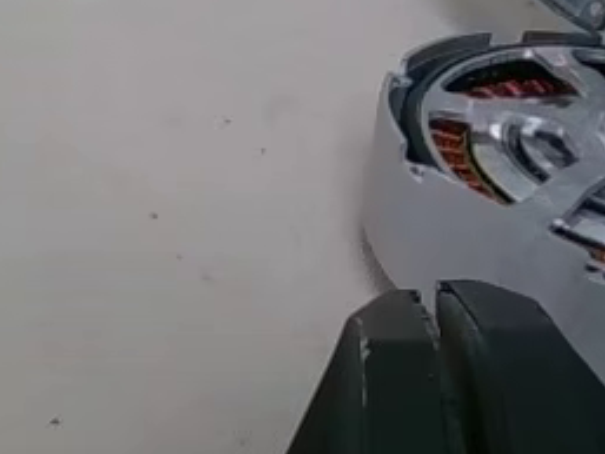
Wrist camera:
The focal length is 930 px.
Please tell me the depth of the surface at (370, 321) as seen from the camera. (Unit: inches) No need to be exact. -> 3 in
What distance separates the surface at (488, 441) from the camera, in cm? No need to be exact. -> 7 cm
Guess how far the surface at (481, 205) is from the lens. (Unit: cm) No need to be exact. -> 14 cm
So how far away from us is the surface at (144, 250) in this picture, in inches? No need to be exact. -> 7 in
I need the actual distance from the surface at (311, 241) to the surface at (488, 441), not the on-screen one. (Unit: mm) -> 114 mm
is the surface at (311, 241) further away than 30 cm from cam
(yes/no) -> no
